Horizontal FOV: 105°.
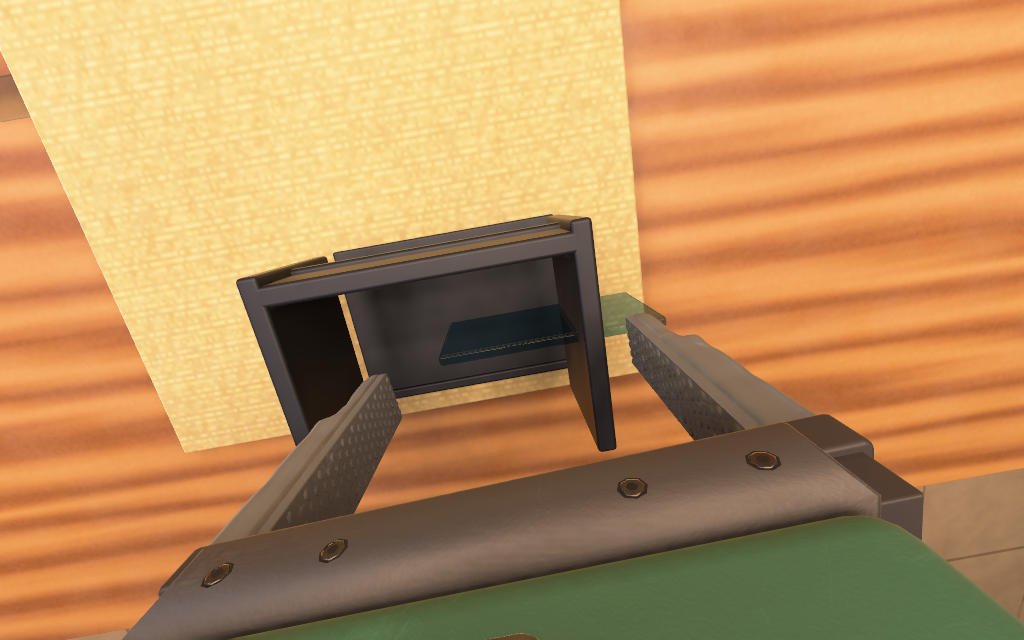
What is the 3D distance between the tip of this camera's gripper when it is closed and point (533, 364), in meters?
0.130

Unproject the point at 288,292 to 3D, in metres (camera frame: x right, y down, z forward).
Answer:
(-0.099, -0.012, 0.177)

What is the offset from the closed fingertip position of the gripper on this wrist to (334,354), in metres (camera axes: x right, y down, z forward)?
(-0.105, -0.002, 0.053)

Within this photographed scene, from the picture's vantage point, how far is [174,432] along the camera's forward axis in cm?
32.6

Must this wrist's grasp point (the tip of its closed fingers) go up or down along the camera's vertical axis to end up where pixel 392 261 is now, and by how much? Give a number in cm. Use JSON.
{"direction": "up", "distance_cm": 5.0}

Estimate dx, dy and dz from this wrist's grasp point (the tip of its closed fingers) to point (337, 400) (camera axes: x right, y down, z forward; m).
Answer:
(-0.100, 0.024, 0.046)

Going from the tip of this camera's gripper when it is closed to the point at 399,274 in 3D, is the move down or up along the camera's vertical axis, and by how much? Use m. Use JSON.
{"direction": "up", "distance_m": 0.043}

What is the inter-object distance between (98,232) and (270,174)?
12.6cm

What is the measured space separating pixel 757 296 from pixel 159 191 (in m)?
0.441

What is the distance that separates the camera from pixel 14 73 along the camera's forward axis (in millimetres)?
245

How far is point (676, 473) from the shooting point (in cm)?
6.4

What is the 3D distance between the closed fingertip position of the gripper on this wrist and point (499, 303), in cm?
11.9

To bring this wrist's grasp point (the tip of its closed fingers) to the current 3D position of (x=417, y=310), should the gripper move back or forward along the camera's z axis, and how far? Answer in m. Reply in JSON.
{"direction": "forward", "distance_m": 0.112}

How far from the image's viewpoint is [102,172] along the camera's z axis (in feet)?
0.860

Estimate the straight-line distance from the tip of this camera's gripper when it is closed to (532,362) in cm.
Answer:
13.0

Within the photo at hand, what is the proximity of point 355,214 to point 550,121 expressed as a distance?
14.8 centimetres

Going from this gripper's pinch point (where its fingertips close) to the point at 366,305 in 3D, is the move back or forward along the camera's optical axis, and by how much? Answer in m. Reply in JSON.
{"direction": "forward", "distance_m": 0.109}

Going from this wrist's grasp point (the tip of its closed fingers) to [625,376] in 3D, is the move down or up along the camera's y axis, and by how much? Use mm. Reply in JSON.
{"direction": "down", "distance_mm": 25}

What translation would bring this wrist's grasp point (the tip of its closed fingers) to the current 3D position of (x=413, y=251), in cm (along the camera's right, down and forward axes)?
(-5.0, -5.8, 2.0)

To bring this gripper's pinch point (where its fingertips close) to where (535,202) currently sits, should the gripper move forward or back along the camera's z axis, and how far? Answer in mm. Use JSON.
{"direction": "forward", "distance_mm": 97}
